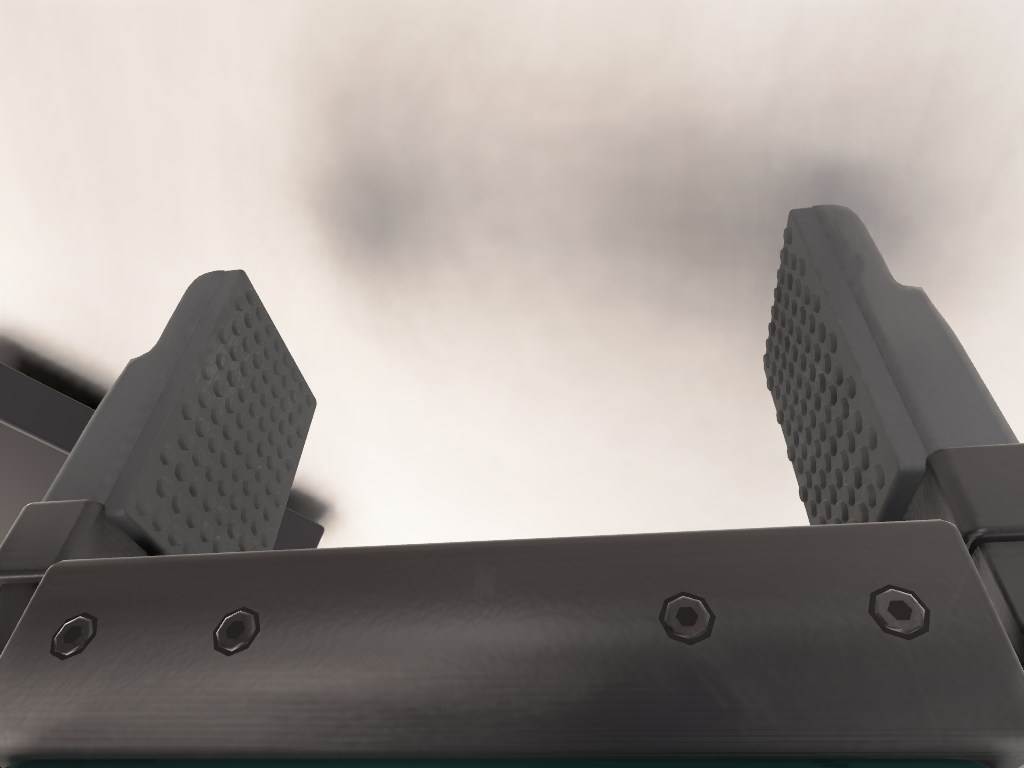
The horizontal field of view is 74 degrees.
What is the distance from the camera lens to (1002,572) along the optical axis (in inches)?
2.60

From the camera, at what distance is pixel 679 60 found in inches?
4.58

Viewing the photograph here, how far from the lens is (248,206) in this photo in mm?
161

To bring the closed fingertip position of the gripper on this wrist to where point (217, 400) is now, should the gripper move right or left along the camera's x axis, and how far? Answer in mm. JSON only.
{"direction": "left", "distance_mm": 50}

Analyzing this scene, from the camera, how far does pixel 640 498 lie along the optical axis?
0.22m

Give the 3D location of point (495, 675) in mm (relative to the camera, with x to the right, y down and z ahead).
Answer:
(-1, 26, 60)

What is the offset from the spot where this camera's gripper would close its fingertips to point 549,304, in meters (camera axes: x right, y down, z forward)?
(0.008, -0.007, 0.033)

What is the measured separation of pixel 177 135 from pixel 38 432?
12.4 cm

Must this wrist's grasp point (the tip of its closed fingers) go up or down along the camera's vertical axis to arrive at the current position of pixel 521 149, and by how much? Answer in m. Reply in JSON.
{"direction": "up", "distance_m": 0.034}

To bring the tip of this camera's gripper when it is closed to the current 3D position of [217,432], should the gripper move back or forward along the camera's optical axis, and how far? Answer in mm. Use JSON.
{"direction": "back", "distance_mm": 19}

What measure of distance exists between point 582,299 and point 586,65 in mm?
54

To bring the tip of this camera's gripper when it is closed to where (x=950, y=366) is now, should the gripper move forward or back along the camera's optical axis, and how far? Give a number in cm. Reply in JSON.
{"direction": "back", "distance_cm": 4.8}

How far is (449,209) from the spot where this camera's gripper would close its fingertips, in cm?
3.5

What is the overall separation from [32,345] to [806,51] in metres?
0.24

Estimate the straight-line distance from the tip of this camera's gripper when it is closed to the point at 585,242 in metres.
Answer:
0.03

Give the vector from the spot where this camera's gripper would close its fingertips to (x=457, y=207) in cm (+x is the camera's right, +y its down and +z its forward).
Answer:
(-1.3, -2.6, 1.8)

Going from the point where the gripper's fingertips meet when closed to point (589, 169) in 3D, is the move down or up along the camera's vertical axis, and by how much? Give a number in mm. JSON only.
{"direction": "up", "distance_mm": 30}

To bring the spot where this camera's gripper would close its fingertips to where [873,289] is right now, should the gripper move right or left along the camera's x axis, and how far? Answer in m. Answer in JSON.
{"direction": "right", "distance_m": 0.049}

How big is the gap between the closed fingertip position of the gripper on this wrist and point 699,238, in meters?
0.04

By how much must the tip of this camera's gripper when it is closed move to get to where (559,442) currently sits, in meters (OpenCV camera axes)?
(0.013, 0.030, 0.073)
